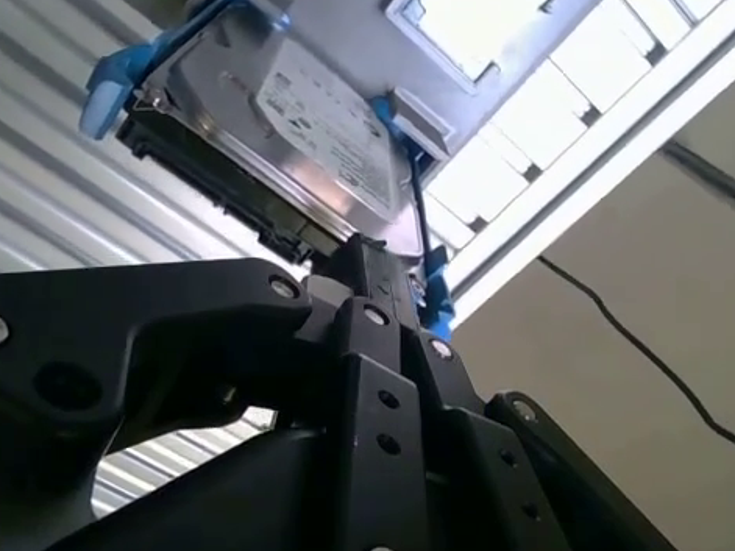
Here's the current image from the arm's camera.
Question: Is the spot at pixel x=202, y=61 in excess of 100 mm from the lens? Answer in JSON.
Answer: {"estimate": true}

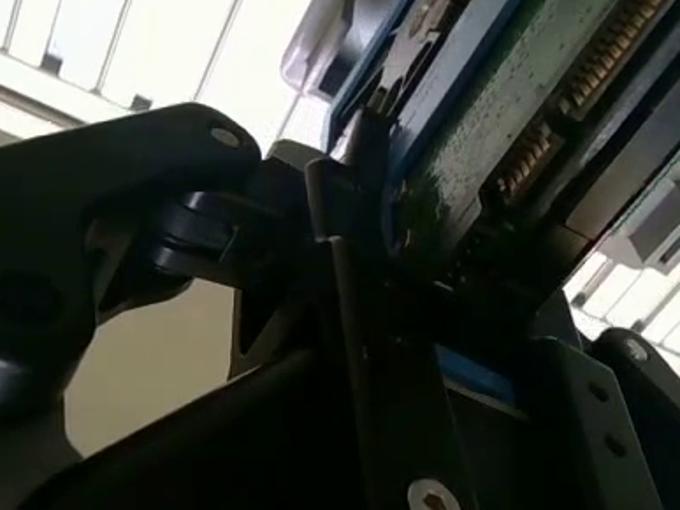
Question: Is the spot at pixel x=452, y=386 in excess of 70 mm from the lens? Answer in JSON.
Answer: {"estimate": true}

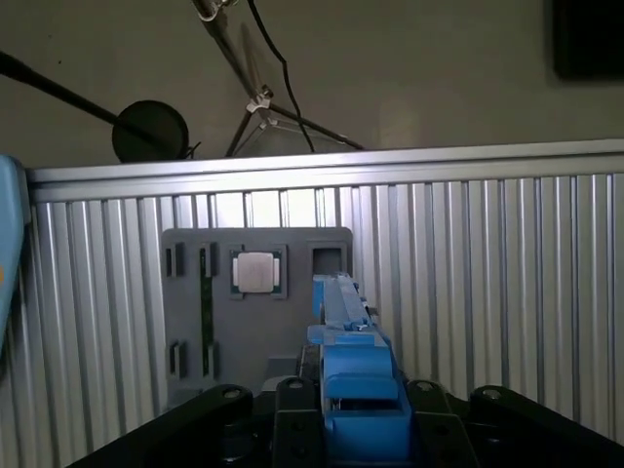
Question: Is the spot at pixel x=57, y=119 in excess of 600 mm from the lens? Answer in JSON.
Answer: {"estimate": true}

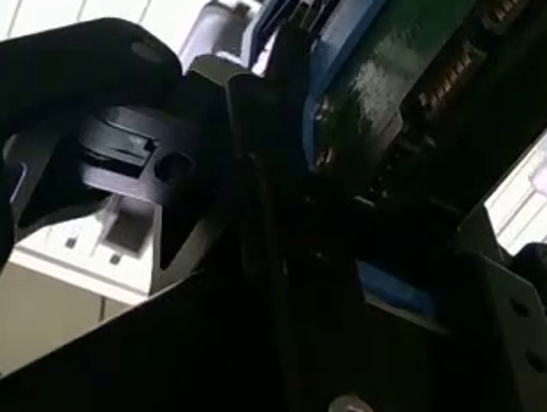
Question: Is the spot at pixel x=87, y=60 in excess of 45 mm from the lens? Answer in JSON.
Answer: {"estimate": true}

